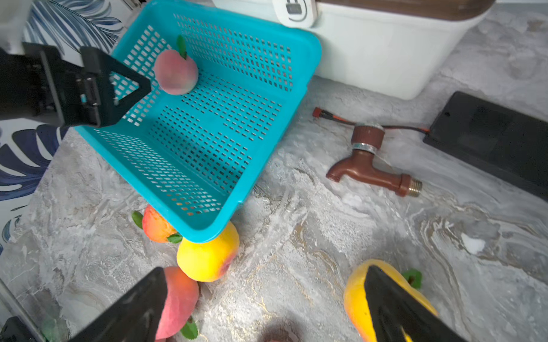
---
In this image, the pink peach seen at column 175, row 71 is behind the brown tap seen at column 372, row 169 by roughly 9.6 centimetres.
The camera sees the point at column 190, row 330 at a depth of 28.6 centimetres.
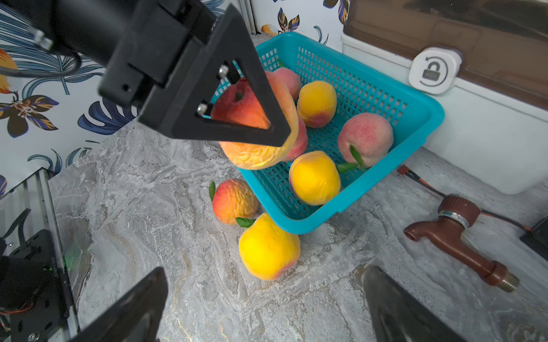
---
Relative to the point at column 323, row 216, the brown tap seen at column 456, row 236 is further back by 4.1 centimetres.
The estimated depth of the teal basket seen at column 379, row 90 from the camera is 32.1 centimetres.
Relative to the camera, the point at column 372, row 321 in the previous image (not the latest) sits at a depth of 9.7 centimetres.
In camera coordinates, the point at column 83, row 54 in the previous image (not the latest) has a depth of 19.4 centimetres.
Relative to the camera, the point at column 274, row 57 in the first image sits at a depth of 28.7 centimetres.
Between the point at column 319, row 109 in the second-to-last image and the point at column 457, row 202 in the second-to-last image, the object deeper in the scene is the point at column 319, row 109 in the second-to-last image.
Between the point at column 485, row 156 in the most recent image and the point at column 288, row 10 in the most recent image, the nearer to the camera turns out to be the point at column 485, row 156 in the most recent image.
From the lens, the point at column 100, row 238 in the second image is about 37.2 centimetres away.
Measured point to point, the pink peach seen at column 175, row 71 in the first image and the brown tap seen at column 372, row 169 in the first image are 36.2 centimetres apart.
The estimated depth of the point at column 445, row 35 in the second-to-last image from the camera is 17.9 centimetres.
